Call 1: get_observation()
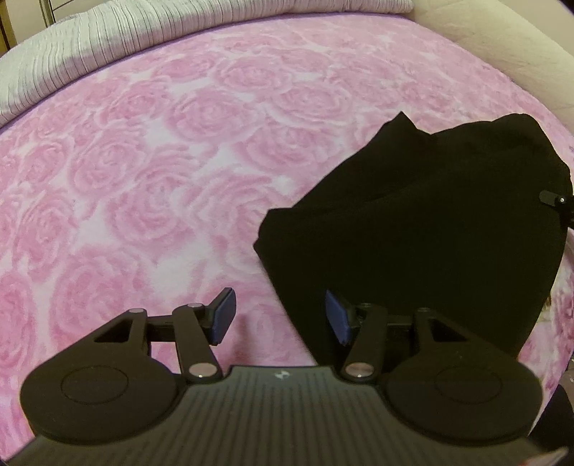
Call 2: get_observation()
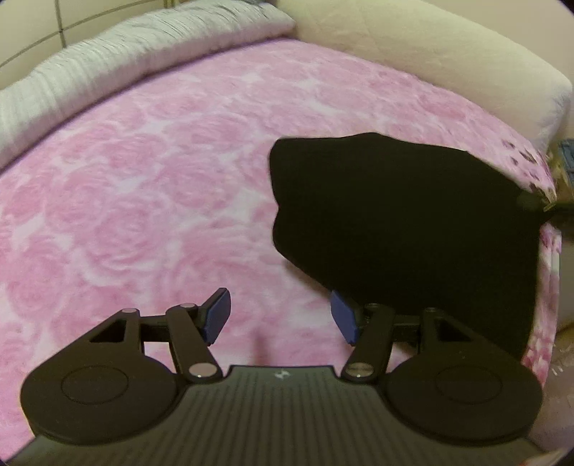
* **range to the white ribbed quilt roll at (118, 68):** 51.7 centimeters
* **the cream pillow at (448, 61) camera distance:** 62.1 centimeters
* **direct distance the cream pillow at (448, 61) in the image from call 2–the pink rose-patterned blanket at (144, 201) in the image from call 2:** 95.0 centimeters
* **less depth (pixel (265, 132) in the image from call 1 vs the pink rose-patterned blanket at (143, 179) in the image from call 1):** the pink rose-patterned blanket at (143, 179) in the image from call 1
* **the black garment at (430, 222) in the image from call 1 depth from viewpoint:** 20.5 centimeters
